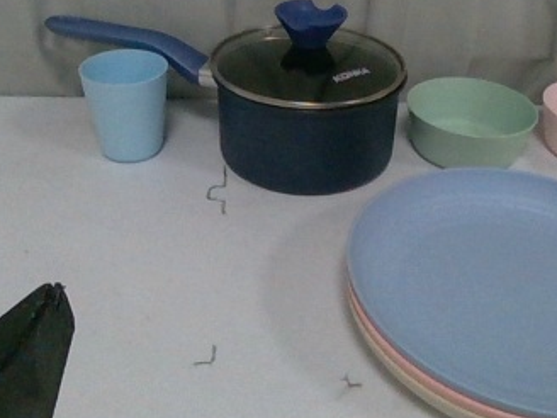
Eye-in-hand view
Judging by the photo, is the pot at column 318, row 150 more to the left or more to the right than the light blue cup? right
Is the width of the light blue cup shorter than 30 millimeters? no
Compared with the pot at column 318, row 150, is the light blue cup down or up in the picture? up
